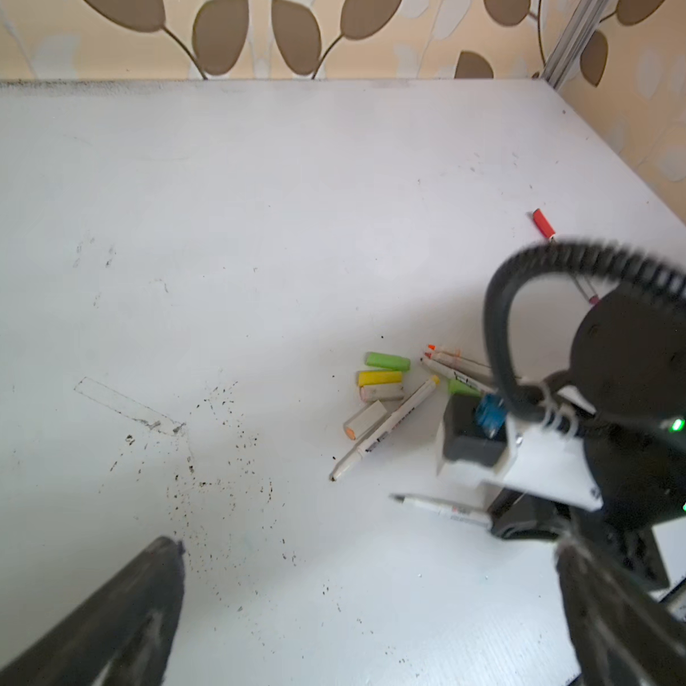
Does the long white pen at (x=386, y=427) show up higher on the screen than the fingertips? Yes.
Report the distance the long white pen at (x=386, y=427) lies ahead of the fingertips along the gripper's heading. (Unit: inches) ~7.8 inches.
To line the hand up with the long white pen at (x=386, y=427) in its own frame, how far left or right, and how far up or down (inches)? Right: 0.6 inches; down: 4.6 inches.
